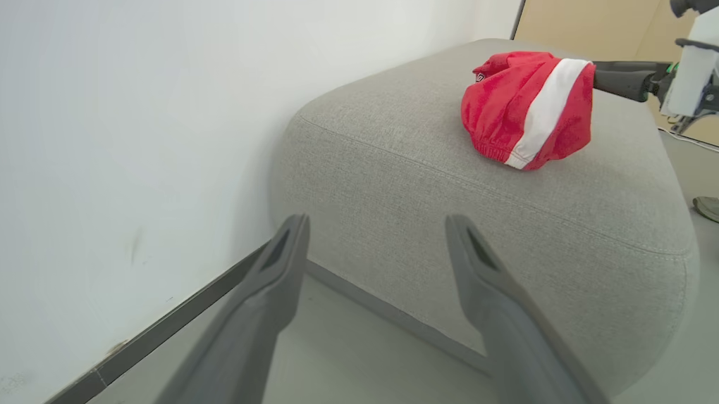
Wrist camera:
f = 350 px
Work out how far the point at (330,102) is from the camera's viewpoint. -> ~49.5 centimetres.
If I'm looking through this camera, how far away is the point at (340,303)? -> ~62.3 centimetres.
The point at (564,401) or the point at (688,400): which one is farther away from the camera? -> The point at (688,400).
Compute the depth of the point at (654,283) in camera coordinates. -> ~31.6 centimetres.
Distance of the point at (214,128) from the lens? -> ~45.6 centimetres.
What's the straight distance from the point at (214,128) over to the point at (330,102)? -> ~15.9 centimetres.
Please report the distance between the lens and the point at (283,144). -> ~50.3 centimetres.
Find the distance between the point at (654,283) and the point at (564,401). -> ~36.5 centimetres.
